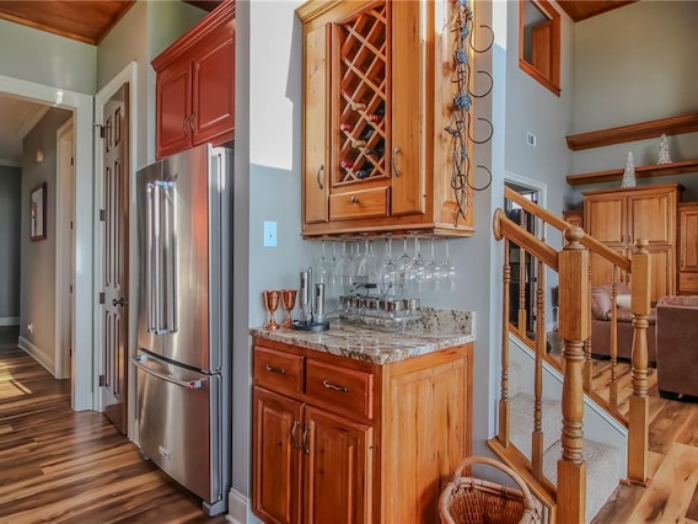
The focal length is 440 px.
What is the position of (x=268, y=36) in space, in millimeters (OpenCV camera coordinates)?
(-380, -1072, 2121)

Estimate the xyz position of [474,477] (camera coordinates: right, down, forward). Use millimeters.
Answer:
(518, 884, 1800)

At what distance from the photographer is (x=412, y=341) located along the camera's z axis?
1697 millimetres

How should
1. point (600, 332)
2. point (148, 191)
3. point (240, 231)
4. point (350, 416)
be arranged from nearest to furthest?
point (350, 416) → point (240, 231) → point (148, 191) → point (600, 332)

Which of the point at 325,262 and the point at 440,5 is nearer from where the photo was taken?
the point at 440,5

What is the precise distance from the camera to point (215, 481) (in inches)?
83.4

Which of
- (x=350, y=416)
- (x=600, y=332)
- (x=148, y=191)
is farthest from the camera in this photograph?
(x=600, y=332)

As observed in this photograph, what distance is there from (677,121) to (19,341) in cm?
953

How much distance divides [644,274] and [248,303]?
190cm

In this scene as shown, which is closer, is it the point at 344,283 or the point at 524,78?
the point at 344,283

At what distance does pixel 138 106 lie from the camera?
3112 millimetres

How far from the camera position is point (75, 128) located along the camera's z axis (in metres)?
3.62

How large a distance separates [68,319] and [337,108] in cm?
368

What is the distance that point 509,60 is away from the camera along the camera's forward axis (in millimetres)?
5233

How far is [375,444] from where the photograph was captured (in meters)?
1.48

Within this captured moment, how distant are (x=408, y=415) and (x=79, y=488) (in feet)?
6.30

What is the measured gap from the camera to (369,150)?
1.95m

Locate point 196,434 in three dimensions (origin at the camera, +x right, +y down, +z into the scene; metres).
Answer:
(-0.74, 0.84, 2.18)

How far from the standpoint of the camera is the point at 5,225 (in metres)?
7.63

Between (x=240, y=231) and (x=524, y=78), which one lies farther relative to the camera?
(x=524, y=78)

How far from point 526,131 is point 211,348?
524cm

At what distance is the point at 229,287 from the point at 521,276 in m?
1.79

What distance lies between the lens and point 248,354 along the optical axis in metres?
2.04
